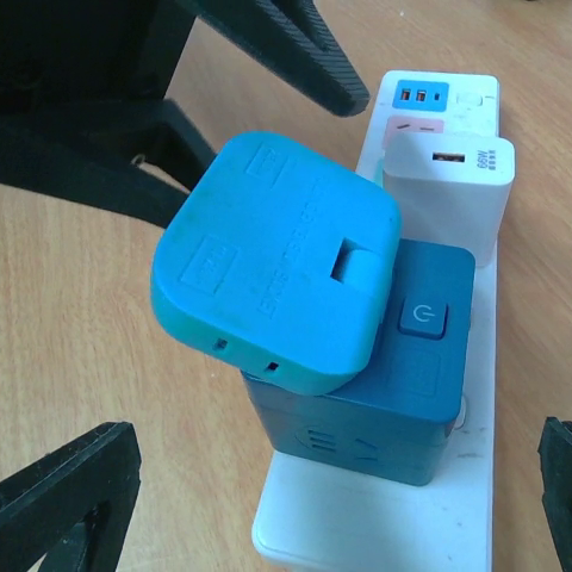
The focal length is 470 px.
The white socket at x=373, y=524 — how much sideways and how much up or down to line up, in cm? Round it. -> right: 1 cm, then down: 7 cm
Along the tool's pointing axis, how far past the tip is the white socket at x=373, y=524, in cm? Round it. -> approximately 3 cm
